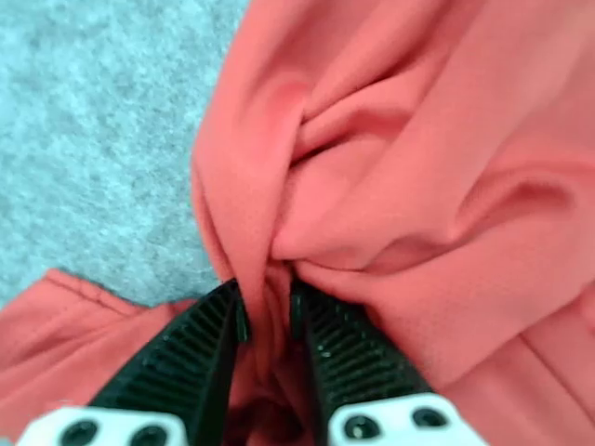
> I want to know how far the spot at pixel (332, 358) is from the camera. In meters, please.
0.09 metres
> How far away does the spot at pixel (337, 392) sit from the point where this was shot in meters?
0.08 metres
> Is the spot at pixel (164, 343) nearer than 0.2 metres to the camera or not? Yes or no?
Yes
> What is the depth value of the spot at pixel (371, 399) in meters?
0.08 metres
